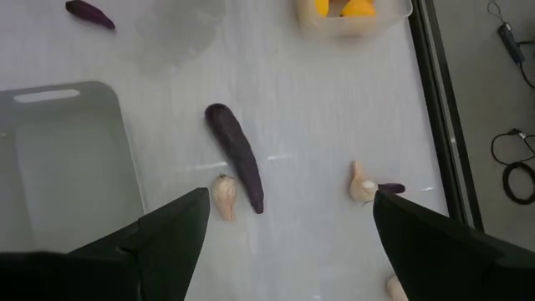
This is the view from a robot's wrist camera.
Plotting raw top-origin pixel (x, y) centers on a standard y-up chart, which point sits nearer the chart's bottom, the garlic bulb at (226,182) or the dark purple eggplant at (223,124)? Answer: the dark purple eggplant
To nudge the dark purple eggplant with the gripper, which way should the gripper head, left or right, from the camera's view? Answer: left
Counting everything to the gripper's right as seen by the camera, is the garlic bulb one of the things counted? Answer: no
